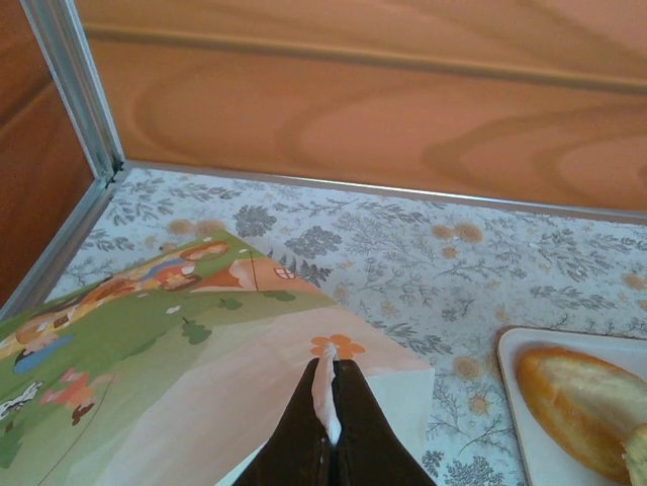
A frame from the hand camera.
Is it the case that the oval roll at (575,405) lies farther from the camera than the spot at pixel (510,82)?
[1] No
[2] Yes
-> [1] No
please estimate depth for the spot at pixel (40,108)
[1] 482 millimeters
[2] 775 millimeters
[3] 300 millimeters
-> [1] 482 millimeters
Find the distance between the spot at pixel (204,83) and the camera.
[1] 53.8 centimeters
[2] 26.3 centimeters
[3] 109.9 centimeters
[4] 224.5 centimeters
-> [1] 53.8 centimeters
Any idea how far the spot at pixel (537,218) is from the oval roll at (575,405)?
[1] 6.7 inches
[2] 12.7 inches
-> [2] 12.7 inches
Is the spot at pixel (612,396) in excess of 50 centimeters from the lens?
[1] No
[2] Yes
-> [1] No
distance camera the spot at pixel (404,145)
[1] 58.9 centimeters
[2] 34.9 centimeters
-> [1] 58.9 centimeters
